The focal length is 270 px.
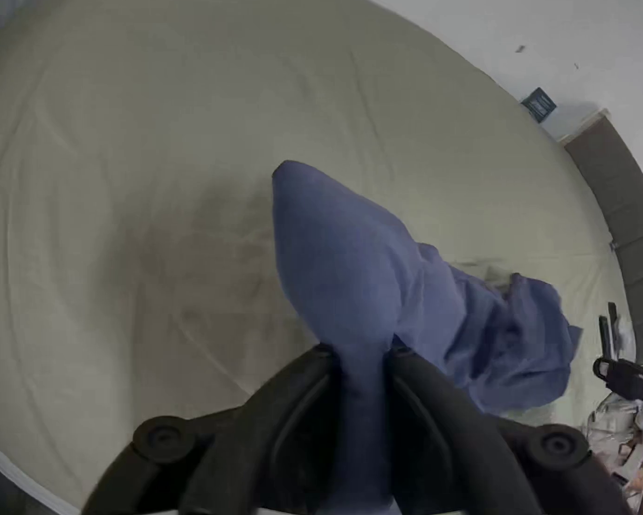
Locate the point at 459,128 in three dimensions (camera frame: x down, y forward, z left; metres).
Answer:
(-0.231, 0.391, -0.245)

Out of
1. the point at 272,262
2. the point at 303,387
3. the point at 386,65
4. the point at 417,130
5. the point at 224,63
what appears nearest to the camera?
the point at 303,387

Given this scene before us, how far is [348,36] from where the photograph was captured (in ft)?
1.24

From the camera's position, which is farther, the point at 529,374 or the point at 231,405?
the point at 529,374

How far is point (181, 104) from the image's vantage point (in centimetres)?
21.3

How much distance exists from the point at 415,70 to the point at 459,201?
0.33 meters

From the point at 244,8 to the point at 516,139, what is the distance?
70.7 cm

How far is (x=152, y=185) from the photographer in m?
0.18

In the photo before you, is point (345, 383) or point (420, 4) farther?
point (420, 4)

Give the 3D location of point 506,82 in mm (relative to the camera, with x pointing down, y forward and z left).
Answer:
(-734, 754, -764)

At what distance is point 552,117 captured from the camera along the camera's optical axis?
2.705ft

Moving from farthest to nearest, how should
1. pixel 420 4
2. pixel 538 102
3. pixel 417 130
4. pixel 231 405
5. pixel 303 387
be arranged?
pixel 538 102, pixel 420 4, pixel 417 130, pixel 231 405, pixel 303 387

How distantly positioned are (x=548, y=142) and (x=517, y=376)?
1017 millimetres

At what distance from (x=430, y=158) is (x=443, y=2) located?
2.615 feet

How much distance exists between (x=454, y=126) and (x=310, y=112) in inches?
11.04

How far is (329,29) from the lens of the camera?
36.5 centimetres

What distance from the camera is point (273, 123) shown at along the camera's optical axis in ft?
0.80

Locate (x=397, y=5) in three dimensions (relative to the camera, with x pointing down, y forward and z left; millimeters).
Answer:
(-852, 592, -223)

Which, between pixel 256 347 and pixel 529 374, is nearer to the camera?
pixel 256 347

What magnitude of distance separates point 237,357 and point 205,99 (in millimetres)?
238

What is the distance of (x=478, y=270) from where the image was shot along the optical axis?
0.28m

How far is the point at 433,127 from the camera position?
0.35 meters

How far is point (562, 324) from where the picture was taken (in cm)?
22.4
